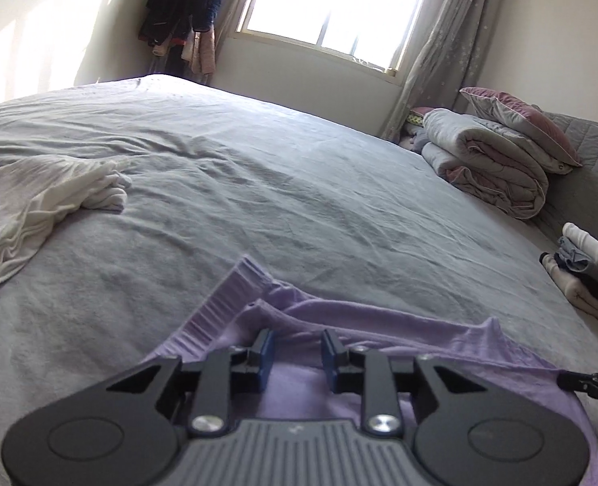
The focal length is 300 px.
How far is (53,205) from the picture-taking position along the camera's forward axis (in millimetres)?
170

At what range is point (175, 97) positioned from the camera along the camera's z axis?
91.6 cm

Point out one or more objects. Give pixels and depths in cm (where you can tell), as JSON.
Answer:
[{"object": "crumpled white garment", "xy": [37, 206]}, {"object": "rolled quilt", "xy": [489, 162], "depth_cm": 94.8}]

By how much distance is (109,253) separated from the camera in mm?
179

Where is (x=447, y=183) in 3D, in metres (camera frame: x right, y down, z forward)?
(0.537, -0.224, 0.987)

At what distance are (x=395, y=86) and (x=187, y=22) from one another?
173.0 centimetres

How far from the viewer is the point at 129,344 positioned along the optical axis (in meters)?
0.131

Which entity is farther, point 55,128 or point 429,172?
point 429,172

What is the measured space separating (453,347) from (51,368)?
10.50 inches

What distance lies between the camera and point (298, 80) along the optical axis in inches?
88.37

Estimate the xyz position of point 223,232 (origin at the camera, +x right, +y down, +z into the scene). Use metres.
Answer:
(-0.064, -0.009, 0.253)

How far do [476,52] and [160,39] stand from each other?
253.6 cm

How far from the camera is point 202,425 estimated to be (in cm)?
5.4

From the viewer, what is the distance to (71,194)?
0.186 metres

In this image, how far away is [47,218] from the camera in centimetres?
16.4

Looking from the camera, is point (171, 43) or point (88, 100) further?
point (171, 43)

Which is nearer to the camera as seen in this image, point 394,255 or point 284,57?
point 394,255

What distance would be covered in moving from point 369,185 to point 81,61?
1.977 meters
